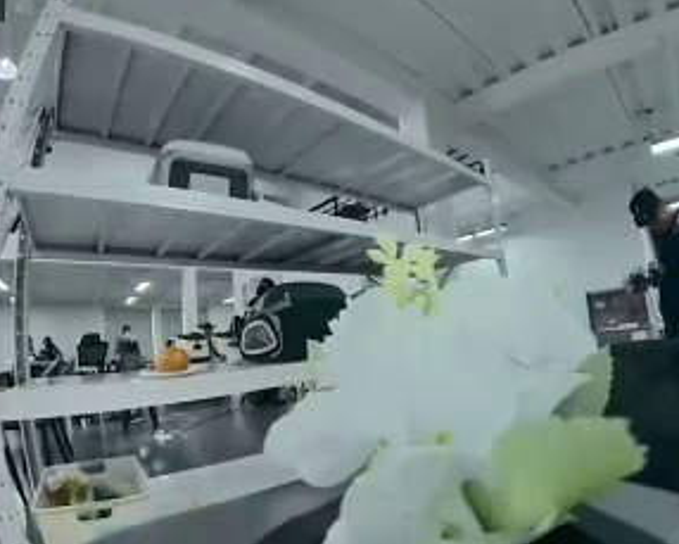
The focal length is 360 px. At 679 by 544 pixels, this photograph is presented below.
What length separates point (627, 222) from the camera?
402.7 cm

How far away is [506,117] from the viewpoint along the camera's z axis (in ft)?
9.811

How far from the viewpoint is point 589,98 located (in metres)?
2.514

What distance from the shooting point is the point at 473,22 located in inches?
75.97

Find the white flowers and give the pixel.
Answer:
(457, 400)

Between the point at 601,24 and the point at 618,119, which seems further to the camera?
the point at 618,119

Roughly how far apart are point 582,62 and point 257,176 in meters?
2.271

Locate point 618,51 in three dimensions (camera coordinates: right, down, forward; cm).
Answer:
(174.9, -155.3, 169.5)

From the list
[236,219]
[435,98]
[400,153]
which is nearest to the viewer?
[236,219]

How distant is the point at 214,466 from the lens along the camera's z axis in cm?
125.9

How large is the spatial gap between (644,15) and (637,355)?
242.1 centimetres

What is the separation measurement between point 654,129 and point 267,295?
428.4 cm

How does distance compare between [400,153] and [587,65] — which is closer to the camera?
[400,153]

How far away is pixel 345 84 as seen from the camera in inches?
87.11

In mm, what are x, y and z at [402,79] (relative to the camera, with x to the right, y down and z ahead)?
(386, -1371, 2364)

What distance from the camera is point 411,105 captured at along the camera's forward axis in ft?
7.957

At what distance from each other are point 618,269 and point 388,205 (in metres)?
4.202

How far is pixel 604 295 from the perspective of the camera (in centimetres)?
434.9
